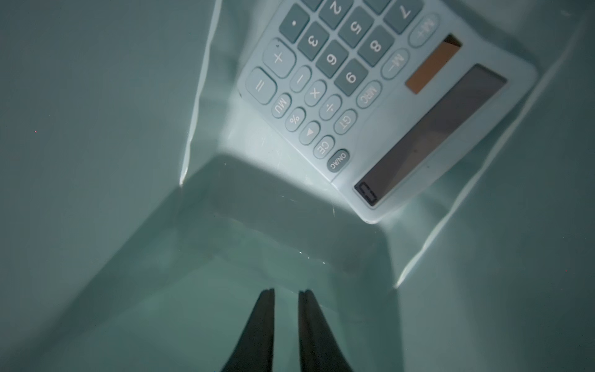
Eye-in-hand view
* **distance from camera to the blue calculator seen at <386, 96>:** 13 centimetres
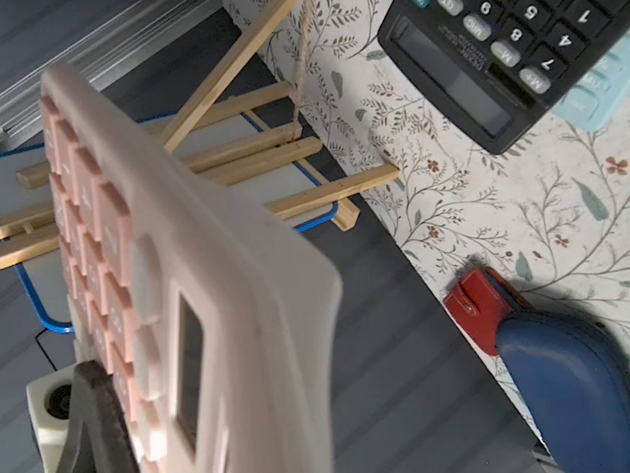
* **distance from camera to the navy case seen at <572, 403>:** 46 centimetres
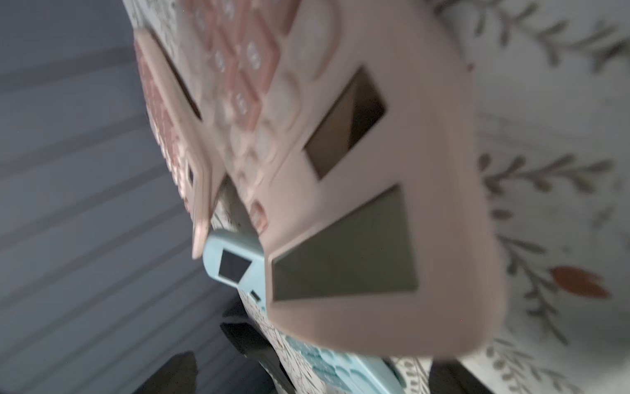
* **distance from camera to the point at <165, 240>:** 35 centimetres
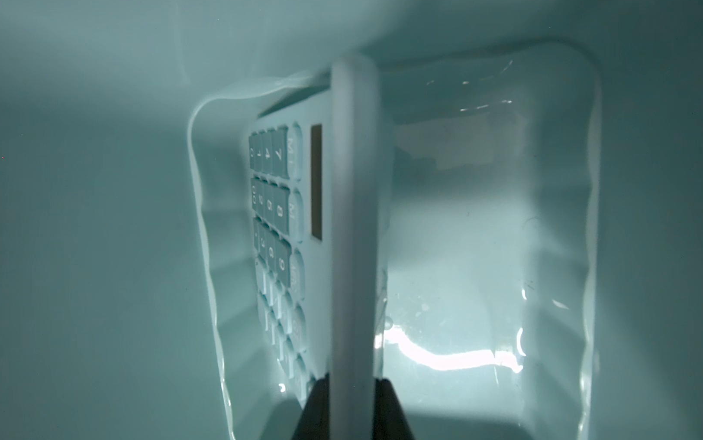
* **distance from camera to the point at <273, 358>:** 19 centimetres
